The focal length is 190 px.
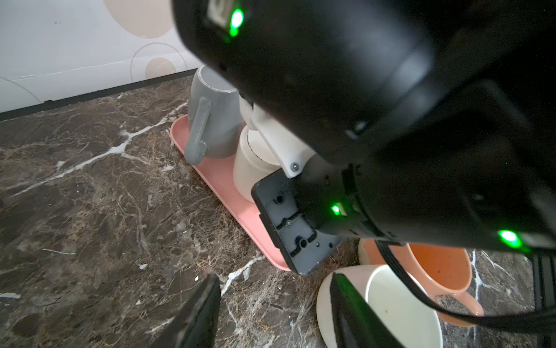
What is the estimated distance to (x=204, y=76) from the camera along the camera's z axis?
22.6 centimetres

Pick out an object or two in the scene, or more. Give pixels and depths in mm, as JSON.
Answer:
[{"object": "pink tray", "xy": [210, 181], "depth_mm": 274}, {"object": "grey mug", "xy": [214, 120], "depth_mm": 240}]

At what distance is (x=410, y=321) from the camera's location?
0.672 feet

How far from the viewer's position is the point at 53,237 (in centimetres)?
19.7

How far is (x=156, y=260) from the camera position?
0.214 meters

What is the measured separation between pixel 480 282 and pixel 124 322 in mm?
521

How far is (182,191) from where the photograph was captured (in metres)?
0.258

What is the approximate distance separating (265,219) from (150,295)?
0.531 ft

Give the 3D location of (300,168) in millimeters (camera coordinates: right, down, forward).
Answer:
(16, -3, 128)

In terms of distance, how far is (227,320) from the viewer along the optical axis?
20.6 cm

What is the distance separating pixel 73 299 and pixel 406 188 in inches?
10.96

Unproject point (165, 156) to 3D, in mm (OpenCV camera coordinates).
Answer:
(-156, -23, 275)

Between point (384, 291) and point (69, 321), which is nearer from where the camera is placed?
point (69, 321)

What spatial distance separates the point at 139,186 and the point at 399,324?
34.2 cm

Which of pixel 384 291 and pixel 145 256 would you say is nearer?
pixel 145 256

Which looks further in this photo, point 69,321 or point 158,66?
point 158,66

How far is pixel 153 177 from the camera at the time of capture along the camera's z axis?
25.7 centimetres

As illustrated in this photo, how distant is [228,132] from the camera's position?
0.862ft
